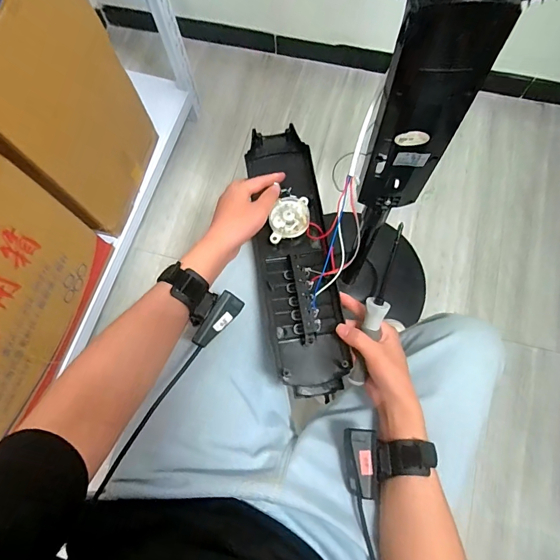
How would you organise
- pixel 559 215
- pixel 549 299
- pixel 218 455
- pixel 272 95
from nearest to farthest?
1. pixel 218 455
2. pixel 549 299
3. pixel 559 215
4. pixel 272 95

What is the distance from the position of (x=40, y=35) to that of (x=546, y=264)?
1268 mm

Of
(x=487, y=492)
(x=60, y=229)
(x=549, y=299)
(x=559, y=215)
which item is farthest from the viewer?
(x=559, y=215)

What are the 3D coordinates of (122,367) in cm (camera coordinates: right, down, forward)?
(-14.6, 8.2, 36.6)

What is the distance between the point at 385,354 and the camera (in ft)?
1.479

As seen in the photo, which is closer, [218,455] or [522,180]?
[218,455]

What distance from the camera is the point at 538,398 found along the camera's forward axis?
1019mm

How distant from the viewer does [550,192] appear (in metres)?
1.224

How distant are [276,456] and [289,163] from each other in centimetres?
38.0

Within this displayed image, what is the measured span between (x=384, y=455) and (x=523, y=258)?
36.59 inches

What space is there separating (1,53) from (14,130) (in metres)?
0.117

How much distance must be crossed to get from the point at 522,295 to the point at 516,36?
0.871m

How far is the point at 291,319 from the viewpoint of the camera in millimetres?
487

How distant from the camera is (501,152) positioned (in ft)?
4.143

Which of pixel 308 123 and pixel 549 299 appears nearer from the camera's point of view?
pixel 549 299

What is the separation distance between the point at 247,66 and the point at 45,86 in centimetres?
83.9

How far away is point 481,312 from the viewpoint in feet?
3.441

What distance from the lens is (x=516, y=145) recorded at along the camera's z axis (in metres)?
1.271

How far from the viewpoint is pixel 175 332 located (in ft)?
1.370

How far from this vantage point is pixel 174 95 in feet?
3.773

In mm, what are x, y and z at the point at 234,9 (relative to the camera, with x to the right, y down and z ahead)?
(-149, -883, 1286)

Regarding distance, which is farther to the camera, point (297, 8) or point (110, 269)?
point (297, 8)

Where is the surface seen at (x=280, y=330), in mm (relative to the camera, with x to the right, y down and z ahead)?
(0, 62, 485)
